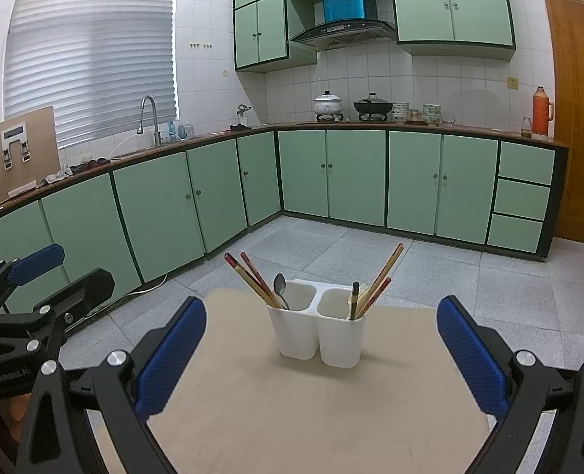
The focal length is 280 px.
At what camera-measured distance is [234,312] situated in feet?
1.930

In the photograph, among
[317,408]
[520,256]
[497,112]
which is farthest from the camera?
[497,112]

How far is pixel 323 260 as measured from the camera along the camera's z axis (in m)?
1.733

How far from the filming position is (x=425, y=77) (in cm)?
174.4

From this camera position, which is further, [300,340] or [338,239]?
[338,239]

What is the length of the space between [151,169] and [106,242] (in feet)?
1.554

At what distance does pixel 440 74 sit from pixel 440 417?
7.256 ft

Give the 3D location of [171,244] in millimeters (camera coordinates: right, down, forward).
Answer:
(-737, 53, 1612)

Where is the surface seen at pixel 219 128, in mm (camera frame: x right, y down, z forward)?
(-662, -952, 2326)

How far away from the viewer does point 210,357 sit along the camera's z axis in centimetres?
47.1

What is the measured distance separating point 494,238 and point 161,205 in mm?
2046

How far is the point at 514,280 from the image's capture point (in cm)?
123.0

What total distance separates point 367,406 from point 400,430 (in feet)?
0.211

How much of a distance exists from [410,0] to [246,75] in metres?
1.689

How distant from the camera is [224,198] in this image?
1.881 meters

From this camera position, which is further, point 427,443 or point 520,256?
point 520,256

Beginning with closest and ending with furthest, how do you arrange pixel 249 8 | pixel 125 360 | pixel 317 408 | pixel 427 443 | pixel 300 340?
1. pixel 125 360
2. pixel 427 443
3. pixel 317 408
4. pixel 300 340
5. pixel 249 8

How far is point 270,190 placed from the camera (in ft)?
7.512

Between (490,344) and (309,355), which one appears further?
(309,355)

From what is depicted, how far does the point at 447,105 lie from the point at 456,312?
2226 millimetres

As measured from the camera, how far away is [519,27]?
3.543ft

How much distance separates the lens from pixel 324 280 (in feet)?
5.047

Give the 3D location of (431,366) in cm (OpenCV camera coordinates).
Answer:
(22.4, 21.9, 39.2)
